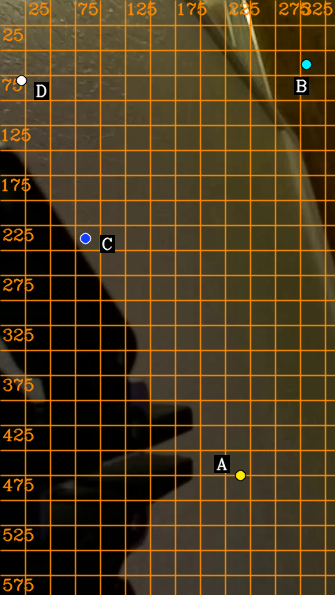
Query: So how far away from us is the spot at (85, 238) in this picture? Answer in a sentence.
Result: The camera sees the spot at (85, 238) at a depth of 19.4 in.
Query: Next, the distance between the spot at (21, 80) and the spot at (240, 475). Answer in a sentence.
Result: The 3D distance between the spot at (21, 80) and the spot at (240, 475) comes to 18.3 in.
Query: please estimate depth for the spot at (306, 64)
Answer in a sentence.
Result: The photo places the spot at (306, 64) at a depth of 68.3 in.
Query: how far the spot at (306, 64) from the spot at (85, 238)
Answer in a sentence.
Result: The spot at (85, 238) lies at a distance from the spot at (306, 64) of about 59.9 in.
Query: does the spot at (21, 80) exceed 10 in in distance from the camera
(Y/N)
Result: Y
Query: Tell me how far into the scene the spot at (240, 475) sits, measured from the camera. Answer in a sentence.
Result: In this image, the depth of the spot at (240, 475) is roughly 22.6 in.
